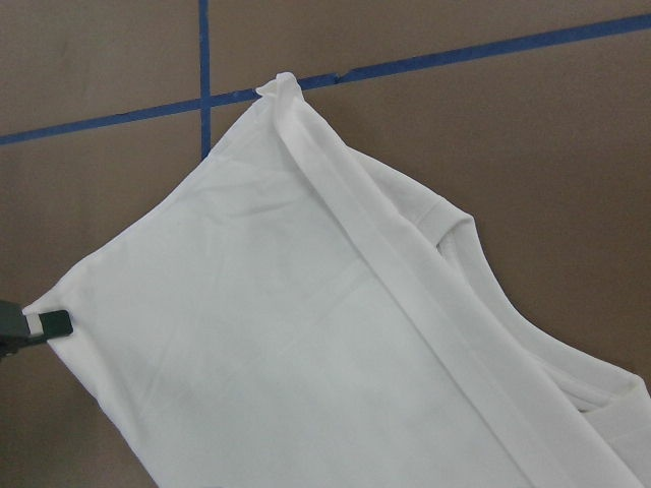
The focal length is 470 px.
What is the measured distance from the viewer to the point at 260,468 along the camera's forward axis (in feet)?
1.190

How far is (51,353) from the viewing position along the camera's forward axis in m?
0.463

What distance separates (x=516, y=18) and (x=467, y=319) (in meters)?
0.216

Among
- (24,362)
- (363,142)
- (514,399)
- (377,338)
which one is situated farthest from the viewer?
(24,362)

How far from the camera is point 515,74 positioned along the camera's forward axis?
33.2 centimetres

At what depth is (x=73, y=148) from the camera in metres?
0.469

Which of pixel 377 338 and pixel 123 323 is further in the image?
pixel 123 323

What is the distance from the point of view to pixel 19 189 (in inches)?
19.45

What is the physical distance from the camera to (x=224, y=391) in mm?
376

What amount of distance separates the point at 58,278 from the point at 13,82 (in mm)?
227

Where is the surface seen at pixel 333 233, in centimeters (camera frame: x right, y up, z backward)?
(0.5, 0.7, -36.1)

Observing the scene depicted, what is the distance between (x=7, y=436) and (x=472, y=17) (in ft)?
1.901

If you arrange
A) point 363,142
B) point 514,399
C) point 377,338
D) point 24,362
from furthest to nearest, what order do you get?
point 24,362, point 363,142, point 377,338, point 514,399

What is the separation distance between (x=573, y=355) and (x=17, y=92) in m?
0.584

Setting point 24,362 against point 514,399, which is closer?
point 514,399

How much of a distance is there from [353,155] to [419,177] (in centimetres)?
5.3

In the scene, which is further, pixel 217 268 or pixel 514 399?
pixel 217 268

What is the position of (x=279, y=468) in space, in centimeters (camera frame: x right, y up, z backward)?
(-3.6, -17.2, -35.8)

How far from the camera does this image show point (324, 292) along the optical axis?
0.358m

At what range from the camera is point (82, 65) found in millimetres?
472

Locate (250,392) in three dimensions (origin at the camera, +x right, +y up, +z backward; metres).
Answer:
(-0.060, -0.118, -0.369)

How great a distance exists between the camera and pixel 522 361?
1.007ft

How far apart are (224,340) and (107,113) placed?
25.3 cm
